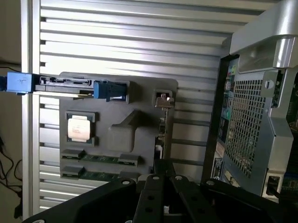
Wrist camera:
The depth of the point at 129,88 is 30 cm.
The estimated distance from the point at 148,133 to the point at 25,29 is 30 cm.
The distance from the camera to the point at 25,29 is 34 cm.
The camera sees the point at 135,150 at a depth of 35 cm.
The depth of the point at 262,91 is 18 cm.
